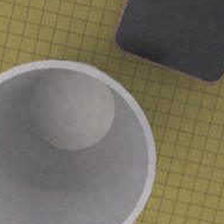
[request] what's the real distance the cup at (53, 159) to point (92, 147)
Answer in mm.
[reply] 26 mm
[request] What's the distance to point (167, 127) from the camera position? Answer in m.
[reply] 0.306 m
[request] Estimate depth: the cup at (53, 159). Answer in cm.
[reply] 28.7 cm
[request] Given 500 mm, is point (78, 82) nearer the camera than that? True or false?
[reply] true
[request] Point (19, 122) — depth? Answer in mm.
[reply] 277 mm
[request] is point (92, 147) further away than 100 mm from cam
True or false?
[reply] true
